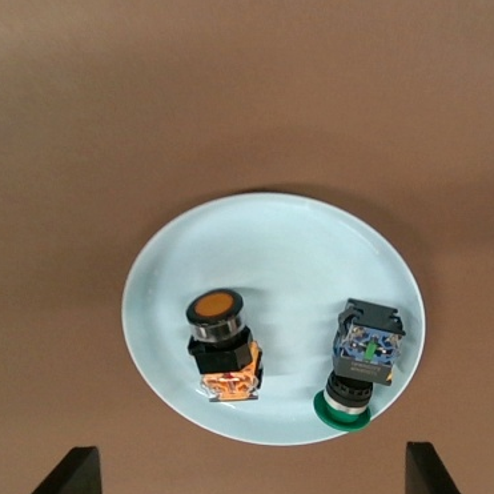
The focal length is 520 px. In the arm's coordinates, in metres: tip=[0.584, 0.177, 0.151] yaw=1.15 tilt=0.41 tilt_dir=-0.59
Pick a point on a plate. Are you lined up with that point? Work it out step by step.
Plate: pixel (294, 253)
Going straight down, the gripper lands at: (290, 238)
Error right in the picture ≈ 0.002 m
Error up in the picture ≈ -0.010 m
Picture right, in the arm's axes = (cos(yaw), sin(yaw)) = (cos(1.15), sin(1.15)) = (0.408, 0.913)
Picture up, in the arm's axes = (-sin(yaw), cos(yaw)) = (-0.913, 0.408)
Move = error right × picture right + error up × picture up = 0.002 × (0.408, 0.913) + (-0.010) × (-0.913, 0.408) = (0.010, -0.002) m
Target = tip + move = (0.584, 0.177) + (0.010, -0.002) = (0.594, 0.175) m
Length of the move = √(0.010² + (-0.002)²) = 0.010 m
Lined up (within 0.02 m)? 0.010 < 0.02, so yes
